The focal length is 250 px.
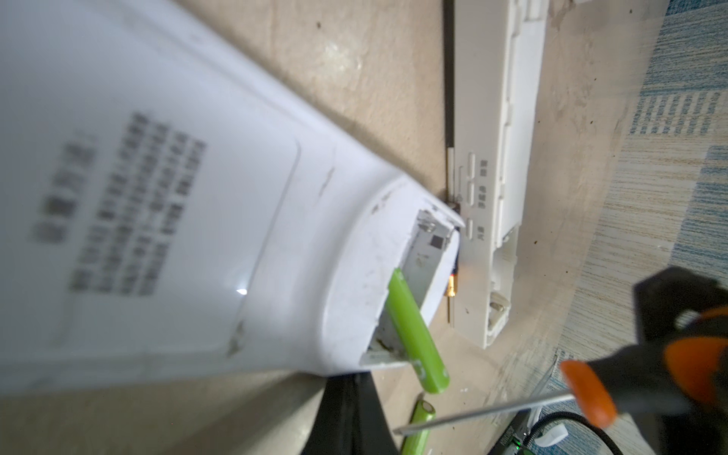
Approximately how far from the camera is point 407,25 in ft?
0.26

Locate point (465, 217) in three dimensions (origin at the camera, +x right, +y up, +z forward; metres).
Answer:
(0.050, 0.001, 0.110)

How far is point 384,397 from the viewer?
0.406 ft

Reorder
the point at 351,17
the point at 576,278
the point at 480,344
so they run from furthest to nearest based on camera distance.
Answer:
the point at 576,278, the point at 480,344, the point at 351,17

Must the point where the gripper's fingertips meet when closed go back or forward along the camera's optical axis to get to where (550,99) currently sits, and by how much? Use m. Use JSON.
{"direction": "forward", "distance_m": 0.082}

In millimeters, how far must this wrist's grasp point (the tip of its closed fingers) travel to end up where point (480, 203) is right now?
79

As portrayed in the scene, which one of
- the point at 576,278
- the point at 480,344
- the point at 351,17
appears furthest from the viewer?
the point at 576,278

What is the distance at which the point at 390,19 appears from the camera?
0.249 feet

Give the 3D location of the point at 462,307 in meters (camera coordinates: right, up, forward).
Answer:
(0.058, -0.042, 0.131)

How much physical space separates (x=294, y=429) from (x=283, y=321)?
58mm

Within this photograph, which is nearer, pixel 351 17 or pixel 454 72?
pixel 351 17

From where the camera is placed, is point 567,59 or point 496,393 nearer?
point 567,59

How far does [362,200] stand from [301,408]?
0.07 m

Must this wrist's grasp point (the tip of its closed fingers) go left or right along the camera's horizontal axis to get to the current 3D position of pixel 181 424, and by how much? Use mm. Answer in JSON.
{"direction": "left", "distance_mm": 41}

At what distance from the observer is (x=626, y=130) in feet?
1.48

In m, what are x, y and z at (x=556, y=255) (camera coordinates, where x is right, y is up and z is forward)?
(0.250, -0.040, 0.306)

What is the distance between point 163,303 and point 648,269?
0.72 metres

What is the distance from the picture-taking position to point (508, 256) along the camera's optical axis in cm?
12.8

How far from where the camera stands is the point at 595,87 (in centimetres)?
24.8

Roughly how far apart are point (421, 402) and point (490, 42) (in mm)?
166

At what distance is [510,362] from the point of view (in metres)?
0.28

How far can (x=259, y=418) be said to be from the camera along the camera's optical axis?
7.8 cm

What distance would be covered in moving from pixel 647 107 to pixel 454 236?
67.5 centimetres

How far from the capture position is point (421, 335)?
85 mm

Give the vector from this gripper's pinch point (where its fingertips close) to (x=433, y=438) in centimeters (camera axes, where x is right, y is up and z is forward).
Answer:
(6.1, -9.5, 8.6)

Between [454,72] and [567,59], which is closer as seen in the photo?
[454,72]

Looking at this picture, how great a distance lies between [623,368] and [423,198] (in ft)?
0.28
